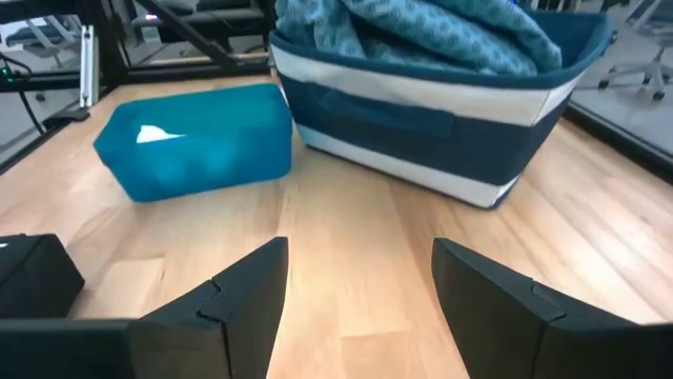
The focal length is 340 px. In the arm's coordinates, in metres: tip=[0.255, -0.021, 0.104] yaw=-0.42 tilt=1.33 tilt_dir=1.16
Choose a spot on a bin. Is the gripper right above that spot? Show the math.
Bin: pixel (445, 127)
Where the gripper would land: below the image
Offset right in the image ≈ 0.078 m
Offset up in the image ≈ 0.174 m
Image right, in the arm's axes = (cos(yaw), sin(yaw)) = (cos(-0.42), sin(-0.42)) = (0.913, -0.408)
Image up, in the arm's axes = (-sin(yaw), cos(yaw)) = (0.408, 0.913)
Move = offset right * image right + offset up * image up = 0.078 * (0.913, -0.408) + 0.174 * (0.408, 0.913) = (0.142, 0.127) m
New position = tip + move = (0.255, -0.021) + (0.142, 0.127) = (0.397, 0.106) m
Distance to move = sqrt(0.142^2 + 0.127^2) = 0.191 m
Lined up (within 0.02 m)? 0.191 >= 0.02, so no
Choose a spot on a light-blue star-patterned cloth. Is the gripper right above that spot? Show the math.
Light-blue star-patterned cloth: pixel (473, 36)
Where the gripper would land: below the image
Offset right in the image ≈ 0.114 m
Offset up in the image ≈ 0.243 m
Image right, in the arm's axes = (cos(yaw), sin(yaw)) = (cos(-0.42), sin(-0.42)) = (0.913, -0.408)
Image up, in the arm's axes = (-sin(yaw), cos(yaw)) = (0.408, 0.913)
Move = offset right * image right + offset up * image up = 0.114 * (0.913, -0.408) + 0.243 * (0.408, 0.913) = (0.203, 0.175) m
New position = tip + move = (0.255, -0.021) + (0.203, 0.175) = (0.458, 0.154) m
Distance to move = sqrt(0.203^2 + 0.175^2) = 0.268 m
Lined up (within 0.02 m)? 0.268 >= 0.02, so no
